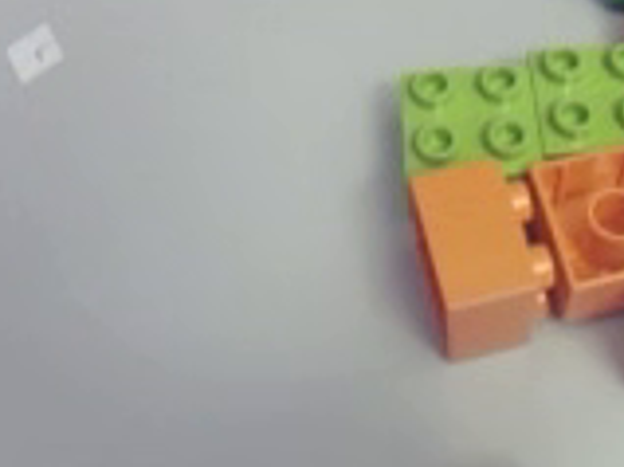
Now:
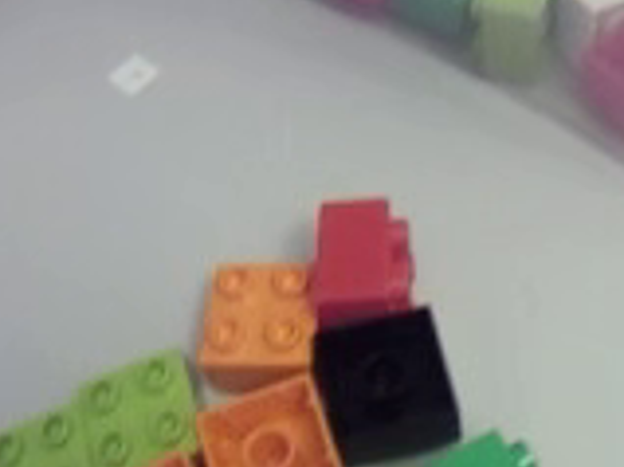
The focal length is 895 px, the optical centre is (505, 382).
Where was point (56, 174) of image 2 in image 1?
out of view
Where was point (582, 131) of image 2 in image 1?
out of view
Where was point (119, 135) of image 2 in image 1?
out of view
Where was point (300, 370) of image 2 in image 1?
out of view
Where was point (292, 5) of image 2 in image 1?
out of view
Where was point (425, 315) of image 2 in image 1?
out of view
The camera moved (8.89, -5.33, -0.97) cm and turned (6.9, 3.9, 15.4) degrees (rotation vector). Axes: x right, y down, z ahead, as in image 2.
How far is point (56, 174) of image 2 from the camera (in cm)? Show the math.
In image 1: out of view, so can't triangulate
Depth ~ 28.2 cm
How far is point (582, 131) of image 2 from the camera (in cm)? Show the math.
In image 1: out of view, so can't triangulate
Depth ~ 27.7 cm
